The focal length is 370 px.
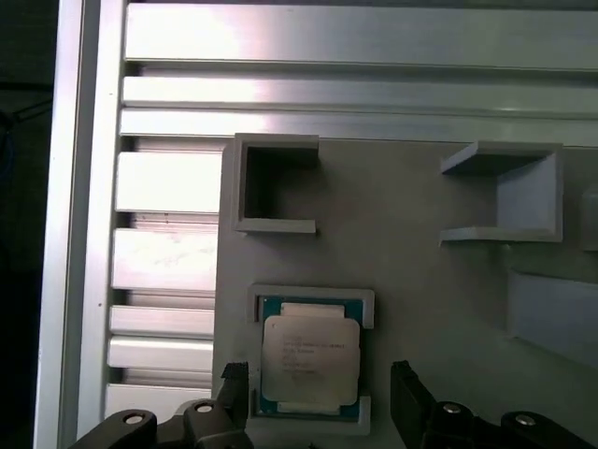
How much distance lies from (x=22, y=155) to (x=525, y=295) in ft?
4.274

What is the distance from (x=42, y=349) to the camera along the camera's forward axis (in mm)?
189

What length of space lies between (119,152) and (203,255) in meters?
0.072

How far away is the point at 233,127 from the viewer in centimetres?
19.2

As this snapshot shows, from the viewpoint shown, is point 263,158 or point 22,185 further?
point 22,185

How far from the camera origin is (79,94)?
0.636 feet

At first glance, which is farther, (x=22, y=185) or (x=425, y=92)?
(x=22, y=185)

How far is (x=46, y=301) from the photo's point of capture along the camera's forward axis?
0.190m

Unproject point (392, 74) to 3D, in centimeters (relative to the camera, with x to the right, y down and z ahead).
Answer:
(4.9, -8.0, 19.1)

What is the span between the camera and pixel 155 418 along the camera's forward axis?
0.103m

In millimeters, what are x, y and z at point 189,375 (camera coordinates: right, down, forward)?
(-55, 75, 188)

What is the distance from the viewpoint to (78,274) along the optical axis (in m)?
0.192

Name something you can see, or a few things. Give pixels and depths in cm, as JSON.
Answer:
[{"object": "shallow framed pocket", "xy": [315, 297], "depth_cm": 16.9}, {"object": "slatted table", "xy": [169, 263], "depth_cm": 19.0}, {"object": "grey fixture plate", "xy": [430, 282], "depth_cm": 17.8}, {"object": "cpu", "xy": [308, 355], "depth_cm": 16.4}]

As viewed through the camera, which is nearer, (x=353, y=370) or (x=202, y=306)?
(x=353, y=370)

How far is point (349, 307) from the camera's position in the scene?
6.62 inches

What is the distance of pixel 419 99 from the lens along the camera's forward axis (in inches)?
7.46

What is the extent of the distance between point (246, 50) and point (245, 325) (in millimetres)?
140

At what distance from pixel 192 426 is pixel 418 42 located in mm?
196
